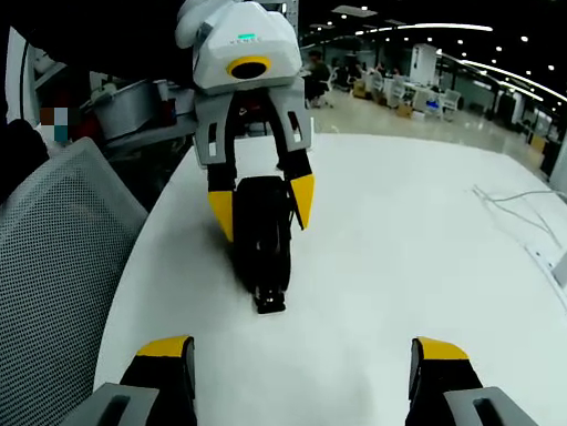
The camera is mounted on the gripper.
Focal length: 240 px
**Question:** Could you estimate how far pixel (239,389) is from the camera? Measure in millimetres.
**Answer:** 132 mm.

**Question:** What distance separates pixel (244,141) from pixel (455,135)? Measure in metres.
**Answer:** 3.873 m.

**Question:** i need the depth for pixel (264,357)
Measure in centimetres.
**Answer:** 15.3 cm.

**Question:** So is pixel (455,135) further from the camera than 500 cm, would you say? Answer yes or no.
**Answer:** No.

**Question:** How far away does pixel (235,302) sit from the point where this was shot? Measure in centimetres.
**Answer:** 19.5 cm.

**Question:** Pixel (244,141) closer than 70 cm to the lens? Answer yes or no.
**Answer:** Yes.

